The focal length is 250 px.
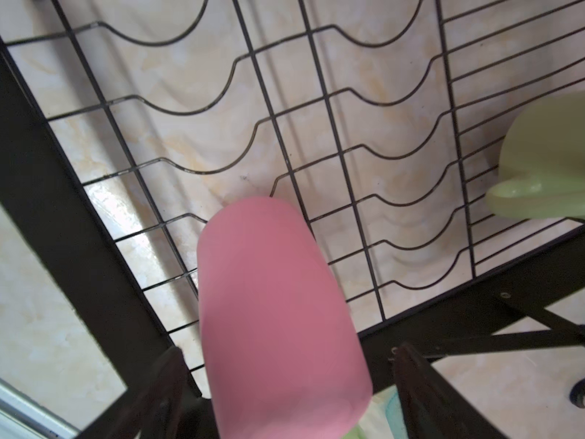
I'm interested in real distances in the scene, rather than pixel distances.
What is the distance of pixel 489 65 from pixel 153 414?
0.937ft

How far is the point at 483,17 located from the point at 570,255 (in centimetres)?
19.7

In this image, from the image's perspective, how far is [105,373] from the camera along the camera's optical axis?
0.655ft

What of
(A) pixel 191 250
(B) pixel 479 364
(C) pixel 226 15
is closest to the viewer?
(C) pixel 226 15

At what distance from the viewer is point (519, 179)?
179mm

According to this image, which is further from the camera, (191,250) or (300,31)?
(191,250)

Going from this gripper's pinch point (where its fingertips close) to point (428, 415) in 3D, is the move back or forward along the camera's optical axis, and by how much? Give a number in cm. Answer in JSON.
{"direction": "back", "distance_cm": 2.1}

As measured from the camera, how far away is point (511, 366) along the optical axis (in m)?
0.29

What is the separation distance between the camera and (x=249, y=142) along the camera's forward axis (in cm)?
17.4

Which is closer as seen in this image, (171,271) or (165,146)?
(165,146)

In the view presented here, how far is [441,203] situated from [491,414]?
280 mm

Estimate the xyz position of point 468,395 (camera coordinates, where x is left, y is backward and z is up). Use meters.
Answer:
(-0.207, -0.291, -0.194)

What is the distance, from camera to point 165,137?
0.17 m

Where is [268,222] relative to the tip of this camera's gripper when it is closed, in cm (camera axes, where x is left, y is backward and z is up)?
(1.1, -4.1, 4.9)

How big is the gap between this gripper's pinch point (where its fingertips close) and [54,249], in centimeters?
12.1

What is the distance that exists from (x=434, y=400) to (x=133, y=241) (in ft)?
0.64

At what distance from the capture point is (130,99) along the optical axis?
15.6 cm

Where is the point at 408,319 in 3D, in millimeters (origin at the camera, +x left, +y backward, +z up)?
(-97, -207, -79)

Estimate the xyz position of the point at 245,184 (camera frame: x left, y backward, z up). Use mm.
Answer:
(35, -182, 24)

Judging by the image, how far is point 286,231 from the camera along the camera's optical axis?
132mm

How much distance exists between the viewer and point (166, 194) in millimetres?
174

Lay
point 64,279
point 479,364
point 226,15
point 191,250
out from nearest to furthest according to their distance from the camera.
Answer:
1. point 64,279
2. point 226,15
3. point 191,250
4. point 479,364

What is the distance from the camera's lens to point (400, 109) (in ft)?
0.62

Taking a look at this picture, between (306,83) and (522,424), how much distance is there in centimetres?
47.2

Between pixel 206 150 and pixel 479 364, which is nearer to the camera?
pixel 206 150

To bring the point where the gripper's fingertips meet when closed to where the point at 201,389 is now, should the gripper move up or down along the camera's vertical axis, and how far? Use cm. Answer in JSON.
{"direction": "down", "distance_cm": 9.2}

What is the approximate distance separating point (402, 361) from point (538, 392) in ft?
1.27
